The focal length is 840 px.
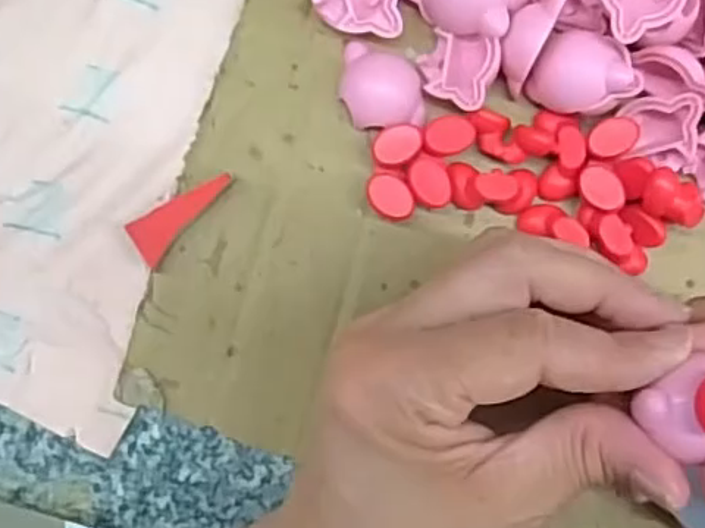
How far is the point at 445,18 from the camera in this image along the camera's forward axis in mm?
282

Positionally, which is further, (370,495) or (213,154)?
(213,154)

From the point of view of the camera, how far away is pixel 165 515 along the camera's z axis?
281mm

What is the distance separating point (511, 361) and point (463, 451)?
2.8 centimetres

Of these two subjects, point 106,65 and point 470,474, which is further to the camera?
point 106,65

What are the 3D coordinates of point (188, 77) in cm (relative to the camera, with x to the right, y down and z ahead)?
(-5.7, -6.6, 29.9)

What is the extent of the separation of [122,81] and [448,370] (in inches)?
6.64

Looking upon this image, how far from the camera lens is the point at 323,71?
0.29 meters

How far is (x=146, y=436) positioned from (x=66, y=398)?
1.13 inches

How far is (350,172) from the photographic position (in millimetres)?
290

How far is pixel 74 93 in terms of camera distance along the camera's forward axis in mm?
298

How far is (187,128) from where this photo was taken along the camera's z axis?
29.6 centimetres

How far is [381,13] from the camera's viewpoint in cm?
28.7

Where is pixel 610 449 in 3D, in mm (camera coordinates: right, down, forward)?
(65, 47, 210)

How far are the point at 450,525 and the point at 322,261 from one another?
109mm

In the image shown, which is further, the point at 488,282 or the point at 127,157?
the point at 127,157

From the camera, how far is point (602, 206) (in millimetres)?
278

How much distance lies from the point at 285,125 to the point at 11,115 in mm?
96

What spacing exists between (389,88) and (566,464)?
13.9 centimetres

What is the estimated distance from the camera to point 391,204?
27.8 cm

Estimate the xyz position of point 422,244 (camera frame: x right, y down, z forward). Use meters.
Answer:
(0.024, -0.007, 0.290)
